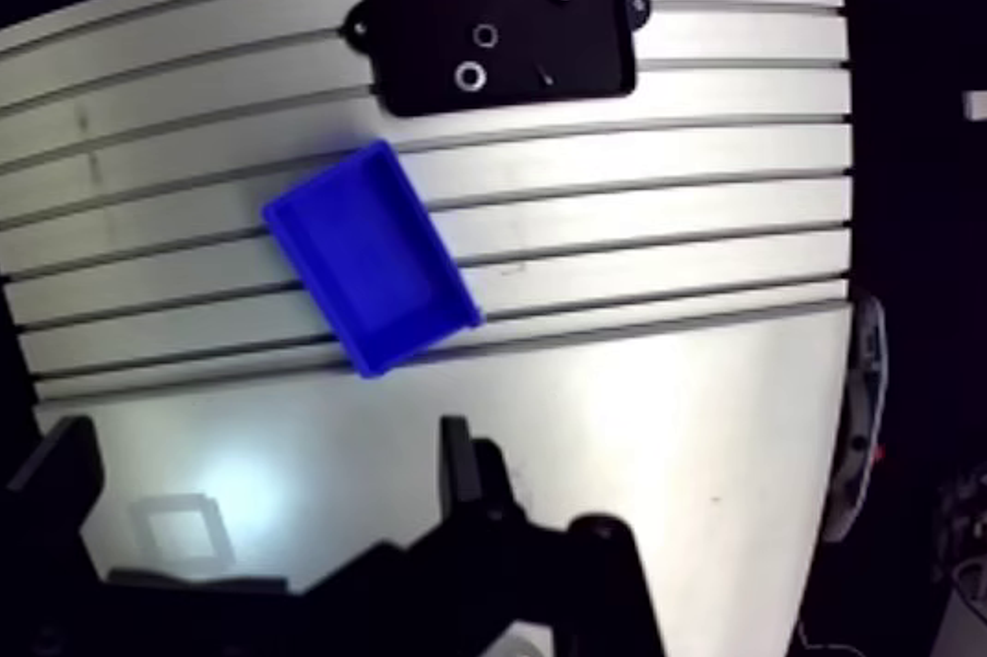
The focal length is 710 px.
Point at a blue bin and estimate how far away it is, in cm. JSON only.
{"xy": [349, 222], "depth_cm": 56.6}
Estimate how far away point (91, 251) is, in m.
0.575
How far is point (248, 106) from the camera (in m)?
0.533
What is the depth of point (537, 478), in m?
0.646
